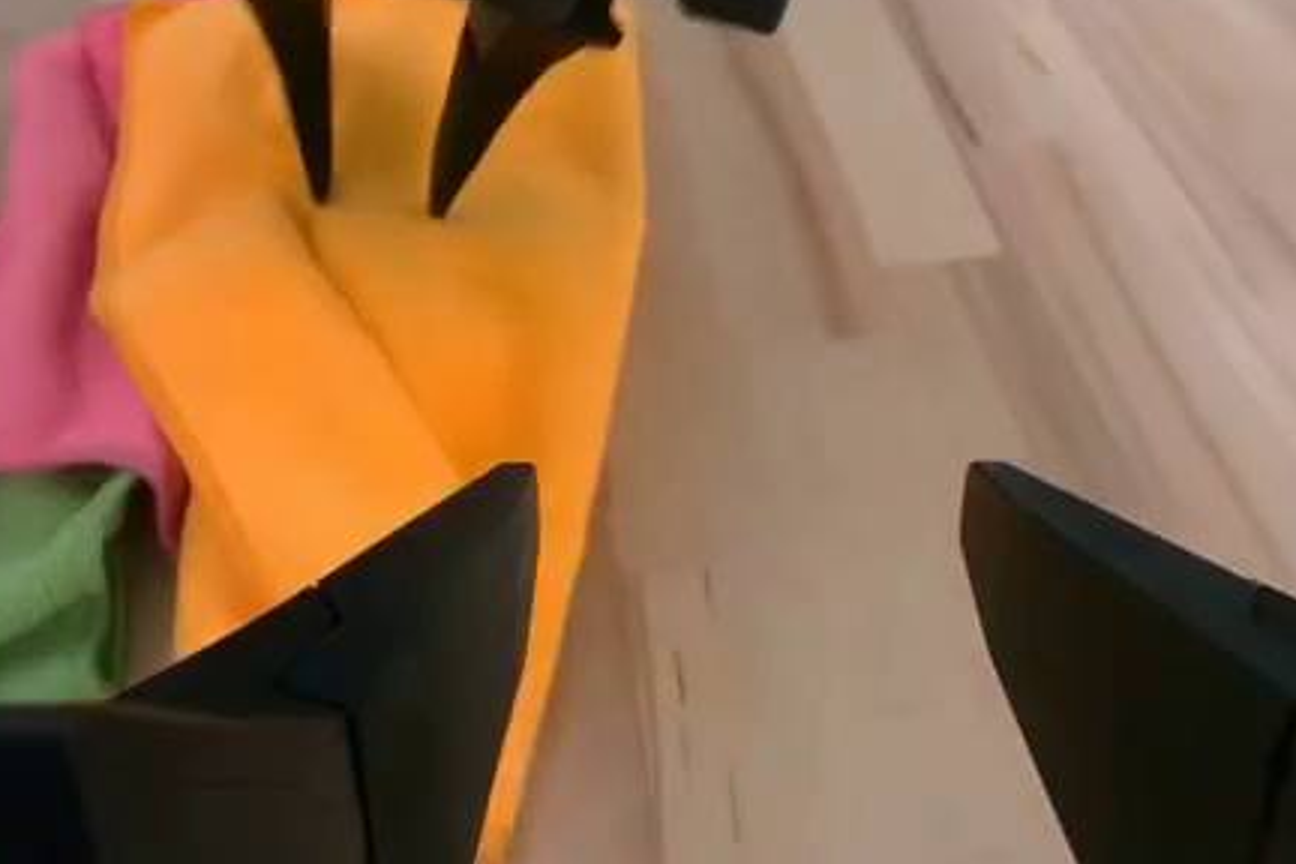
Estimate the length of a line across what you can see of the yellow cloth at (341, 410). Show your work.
Actual size ~ 10.9 cm
Edges: (139, 383), (602, 446)
Apparent size = sqrt((602 - 139)**2 + (446 - 383)**2) = 467 px
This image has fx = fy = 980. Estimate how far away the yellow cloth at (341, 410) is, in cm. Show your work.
Depth = focal length * actual size / apparent size = 980 * 10.9 / 467 = 22.9 cm
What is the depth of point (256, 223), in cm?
25.1
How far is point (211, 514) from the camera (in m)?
0.210
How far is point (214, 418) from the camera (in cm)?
21.9
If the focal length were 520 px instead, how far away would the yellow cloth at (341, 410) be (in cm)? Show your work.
Depth = focal length * actual size / apparent size = 520 * 10.9 / 467 = 12.1 cm
